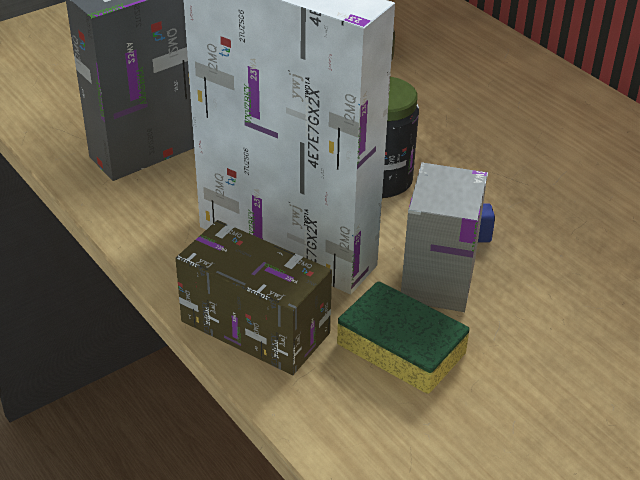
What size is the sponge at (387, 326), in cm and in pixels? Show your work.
Physical size ≈ 11.3 cm
Opposite edges: (350, 306), (455, 364)
Apparent size = sqrt((455 - 350)^2 + (364 - 306)^2) = 120 px
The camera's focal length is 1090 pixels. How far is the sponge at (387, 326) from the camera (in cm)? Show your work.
Distance = focal length * physical size / apparent size = 1090 * 11.3 / 120 = 102.6 cm
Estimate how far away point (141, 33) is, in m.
1.152
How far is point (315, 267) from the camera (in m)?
1.009
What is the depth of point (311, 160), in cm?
102.7
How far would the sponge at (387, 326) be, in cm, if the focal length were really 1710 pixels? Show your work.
Distance = focal length * physical size / apparent size = 1710 * 11.3 / 120 = 161.0 cm
